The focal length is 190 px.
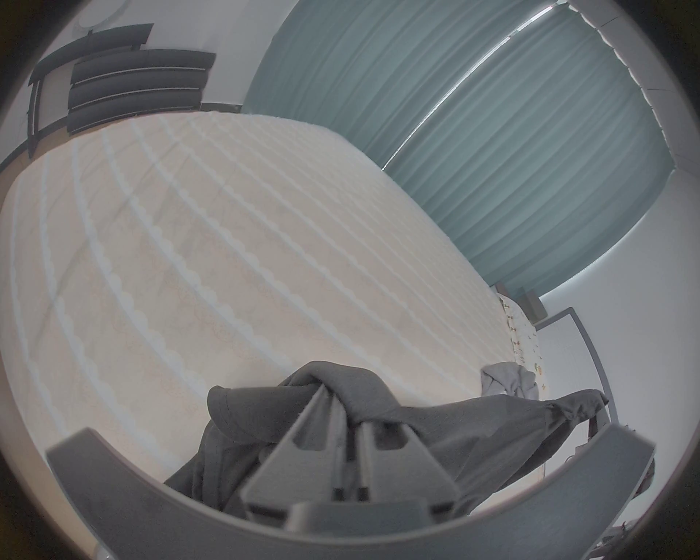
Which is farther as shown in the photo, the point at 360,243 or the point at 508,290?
the point at 508,290

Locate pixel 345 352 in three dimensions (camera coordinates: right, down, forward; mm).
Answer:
(-5, 99, 250)

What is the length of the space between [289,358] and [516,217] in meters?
1.612

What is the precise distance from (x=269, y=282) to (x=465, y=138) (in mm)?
1455

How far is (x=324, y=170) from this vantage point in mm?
539

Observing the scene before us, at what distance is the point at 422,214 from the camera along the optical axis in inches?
37.72

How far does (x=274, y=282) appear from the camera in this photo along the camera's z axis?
246 millimetres

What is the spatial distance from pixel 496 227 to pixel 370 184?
1.077 metres

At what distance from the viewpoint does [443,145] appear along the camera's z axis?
102.9 centimetres

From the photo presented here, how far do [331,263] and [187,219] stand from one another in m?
0.237

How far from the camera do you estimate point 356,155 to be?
34.99 inches

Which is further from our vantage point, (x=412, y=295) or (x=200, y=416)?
(x=412, y=295)

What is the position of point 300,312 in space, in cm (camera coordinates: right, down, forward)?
(-6.4, 4.4, 24.4)

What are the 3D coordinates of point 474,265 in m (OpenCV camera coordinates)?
(1.024, -0.113, 1.368)

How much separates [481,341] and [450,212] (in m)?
1.038

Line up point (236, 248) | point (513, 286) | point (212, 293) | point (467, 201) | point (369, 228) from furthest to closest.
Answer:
point (513, 286), point (467, 201), point (369, 228), point (236, 248), point (212, 293)

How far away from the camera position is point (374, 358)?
10.71 inches

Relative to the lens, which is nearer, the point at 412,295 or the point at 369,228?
the point at 412,295

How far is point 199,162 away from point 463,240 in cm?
156.8

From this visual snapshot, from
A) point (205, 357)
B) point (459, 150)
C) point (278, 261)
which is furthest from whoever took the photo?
point (459, 150)

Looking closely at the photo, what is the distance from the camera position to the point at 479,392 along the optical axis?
1.290ft

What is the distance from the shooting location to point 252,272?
0.234 meters

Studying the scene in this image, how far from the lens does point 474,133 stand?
89.6cm
